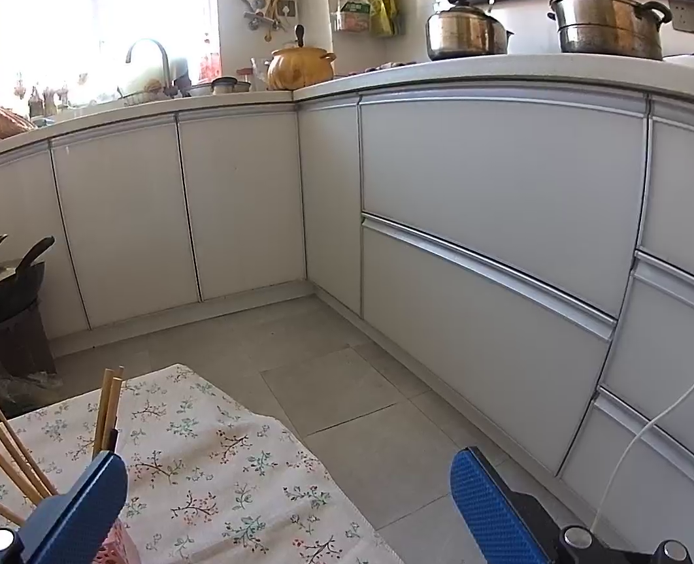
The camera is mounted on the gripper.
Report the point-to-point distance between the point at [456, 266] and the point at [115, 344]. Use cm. 111.1 centimeters.
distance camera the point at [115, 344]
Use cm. 120.1 centimeters.
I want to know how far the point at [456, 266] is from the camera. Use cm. 80.2 centimeters.
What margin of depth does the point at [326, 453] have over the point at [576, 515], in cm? 20.5 centimeters.
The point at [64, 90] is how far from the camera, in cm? 127.5 centimeters.
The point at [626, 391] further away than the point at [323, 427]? No.
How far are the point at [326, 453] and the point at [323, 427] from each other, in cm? 8.5 centimeters.
